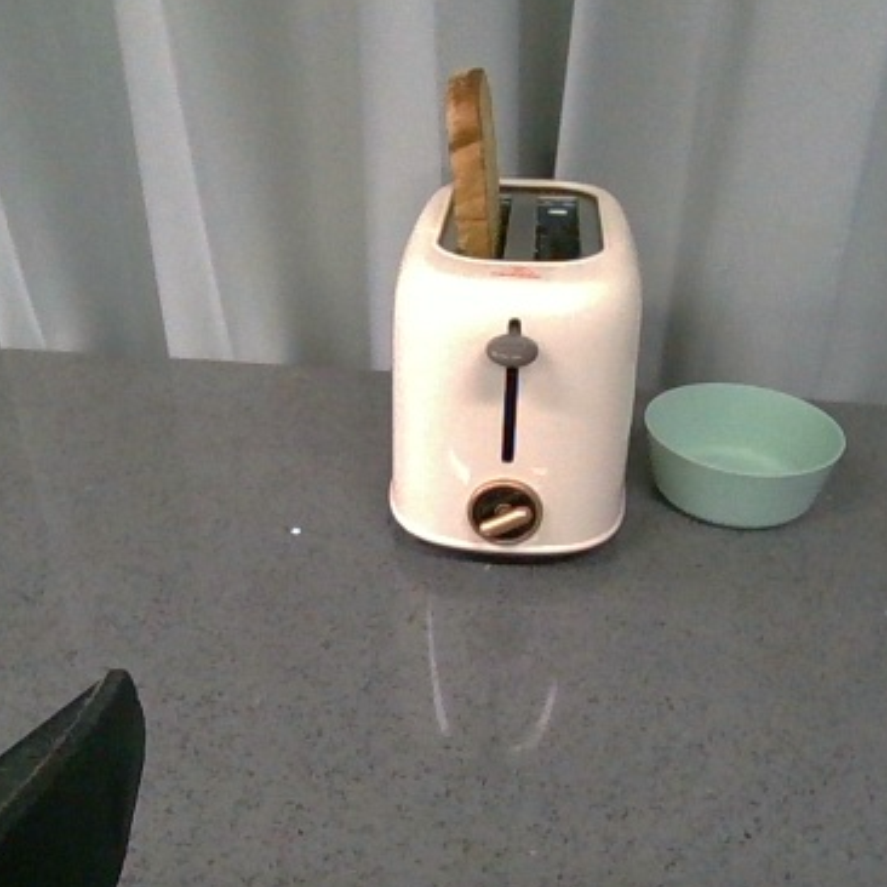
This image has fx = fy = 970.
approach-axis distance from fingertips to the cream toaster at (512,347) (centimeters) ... 34.9
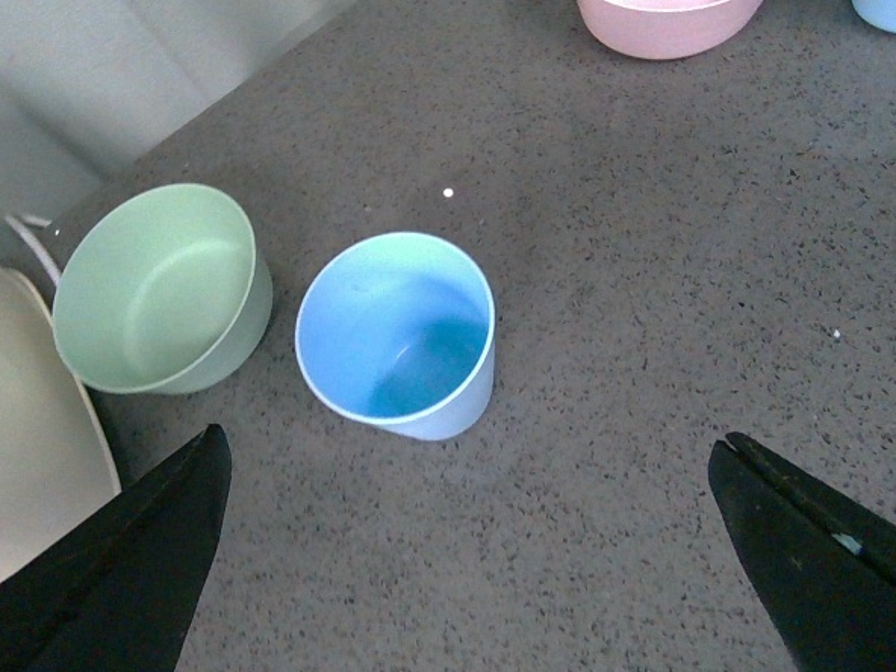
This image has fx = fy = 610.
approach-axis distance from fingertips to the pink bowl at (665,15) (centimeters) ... 26.2
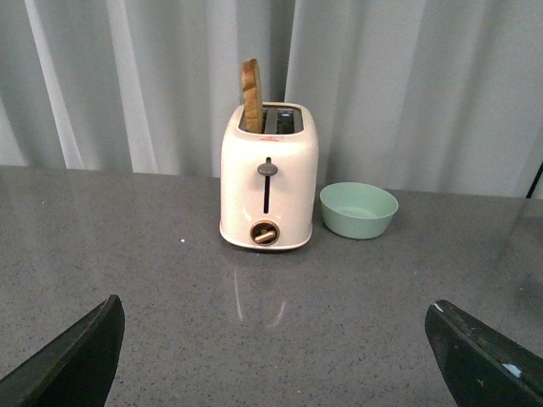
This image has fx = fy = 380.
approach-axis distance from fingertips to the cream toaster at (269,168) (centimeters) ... 34.9
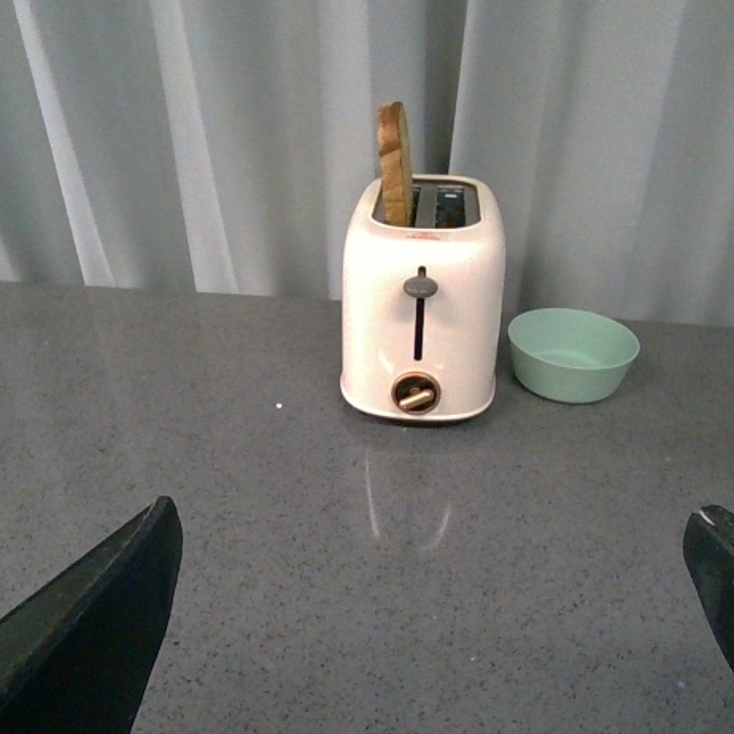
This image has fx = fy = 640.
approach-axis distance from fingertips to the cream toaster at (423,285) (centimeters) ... 34.8
